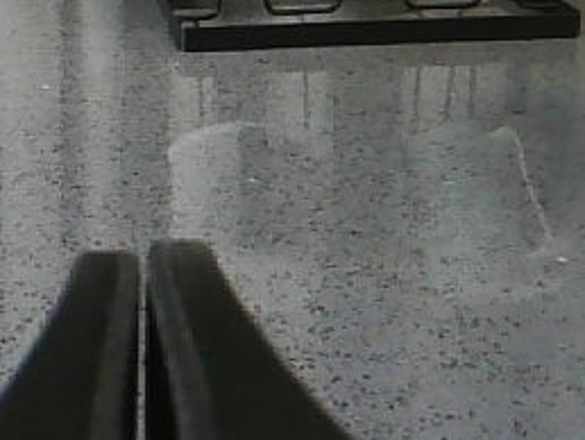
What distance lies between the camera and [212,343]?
9.3 cm

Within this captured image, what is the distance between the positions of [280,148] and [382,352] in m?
0.152

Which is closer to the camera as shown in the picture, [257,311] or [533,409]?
[533,409]

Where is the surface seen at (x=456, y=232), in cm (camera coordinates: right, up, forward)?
(6.1, -0.4, 43.3)

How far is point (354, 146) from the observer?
49.7cm

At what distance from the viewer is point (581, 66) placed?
0.597 m

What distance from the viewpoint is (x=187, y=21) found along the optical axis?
608 millimetres

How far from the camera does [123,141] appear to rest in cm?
49.2

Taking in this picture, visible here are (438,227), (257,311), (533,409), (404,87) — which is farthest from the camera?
(404,87)

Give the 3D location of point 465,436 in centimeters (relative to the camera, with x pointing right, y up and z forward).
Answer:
(4.7, -5.8, 32.9)

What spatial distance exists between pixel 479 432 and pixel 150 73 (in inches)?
11.66

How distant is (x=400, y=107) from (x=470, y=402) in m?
0.223

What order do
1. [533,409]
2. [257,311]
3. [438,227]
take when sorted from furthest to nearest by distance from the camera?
1. [438,227]
2. [257,311]
3. [533,409]

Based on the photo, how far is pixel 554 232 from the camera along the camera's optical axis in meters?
0.437

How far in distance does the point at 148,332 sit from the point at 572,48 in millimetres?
554

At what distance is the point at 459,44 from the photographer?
0.624 m

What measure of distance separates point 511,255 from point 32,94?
9.72 inches

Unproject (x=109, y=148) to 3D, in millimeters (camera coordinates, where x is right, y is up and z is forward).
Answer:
(-80, 30, 484)

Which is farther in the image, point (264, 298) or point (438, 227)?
point (438, 227)

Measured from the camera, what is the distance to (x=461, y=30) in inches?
24.62

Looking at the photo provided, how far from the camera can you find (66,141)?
19.28 inches
